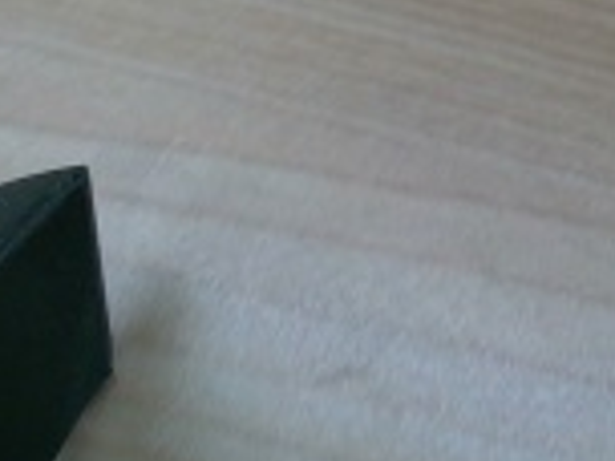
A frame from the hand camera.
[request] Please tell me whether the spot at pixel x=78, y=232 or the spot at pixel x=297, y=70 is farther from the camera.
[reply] The spot at pixel x=297, y=70
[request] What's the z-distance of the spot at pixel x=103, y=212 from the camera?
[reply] 4.4 inches
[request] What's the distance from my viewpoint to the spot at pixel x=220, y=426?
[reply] 3.9 inches
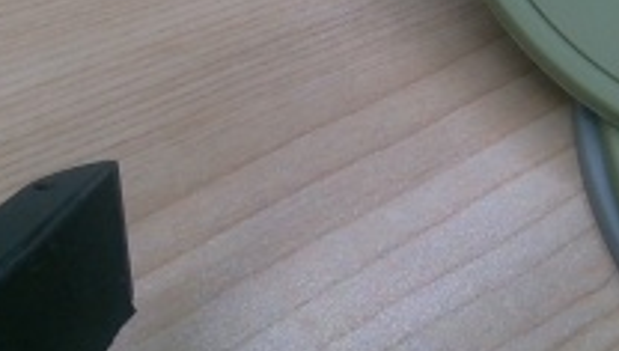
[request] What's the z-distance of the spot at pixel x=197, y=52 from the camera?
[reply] 5.8 inches
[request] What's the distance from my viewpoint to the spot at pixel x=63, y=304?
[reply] 2.9 inches
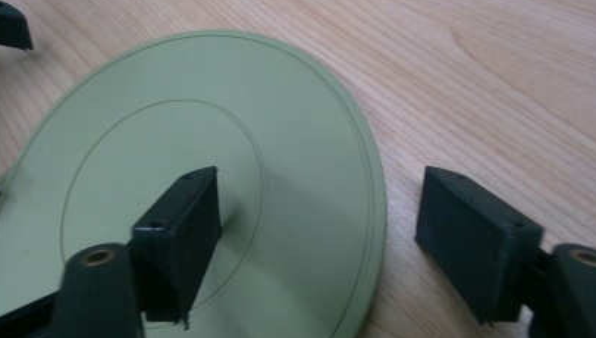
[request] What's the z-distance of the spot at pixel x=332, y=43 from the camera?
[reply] 5.4 inches
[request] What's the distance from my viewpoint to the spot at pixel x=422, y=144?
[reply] 4.6 inches
